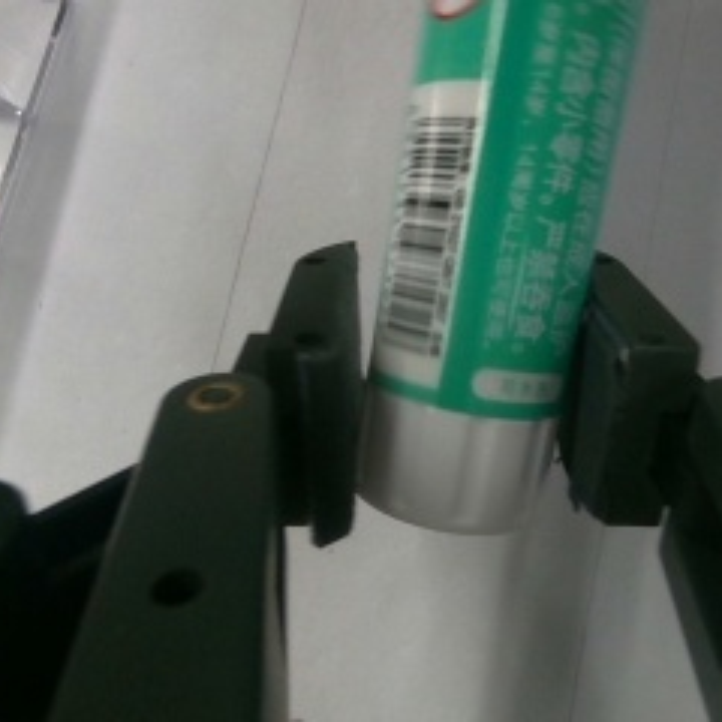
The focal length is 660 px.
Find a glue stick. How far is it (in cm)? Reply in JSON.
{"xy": [524, 70], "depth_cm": 7.0}
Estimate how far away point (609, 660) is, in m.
0.114
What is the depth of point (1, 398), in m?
0.177
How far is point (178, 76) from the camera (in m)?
0.176
